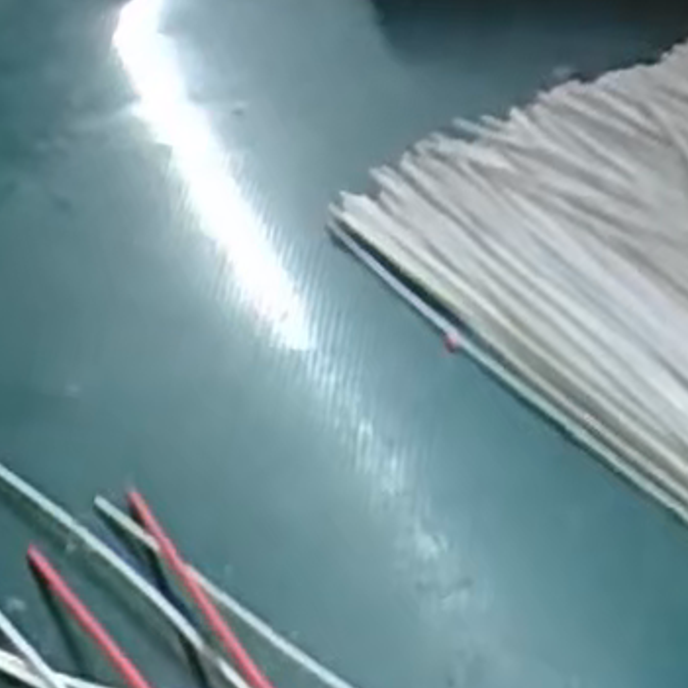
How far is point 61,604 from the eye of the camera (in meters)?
0.237

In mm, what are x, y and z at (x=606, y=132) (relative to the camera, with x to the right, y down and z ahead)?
(57, -46, 319)

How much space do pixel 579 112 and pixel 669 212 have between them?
1.85 inches

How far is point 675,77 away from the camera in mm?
330

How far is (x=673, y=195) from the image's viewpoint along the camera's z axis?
0.967 feet

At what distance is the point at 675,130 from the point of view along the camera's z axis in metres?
0.316

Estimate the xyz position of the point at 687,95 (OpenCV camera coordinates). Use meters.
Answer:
(0.076, -0.055, 0.326)

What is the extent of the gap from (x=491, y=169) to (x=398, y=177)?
21mm

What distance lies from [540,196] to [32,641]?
0.143 meters

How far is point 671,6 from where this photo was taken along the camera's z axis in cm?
35.1

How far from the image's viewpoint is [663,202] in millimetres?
294

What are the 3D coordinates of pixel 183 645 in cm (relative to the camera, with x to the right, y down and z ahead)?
(-2.4, 4.6, 22.6)

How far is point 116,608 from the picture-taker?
0.236m

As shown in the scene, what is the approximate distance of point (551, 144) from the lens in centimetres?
32.4

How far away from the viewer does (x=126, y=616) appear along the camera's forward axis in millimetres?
235
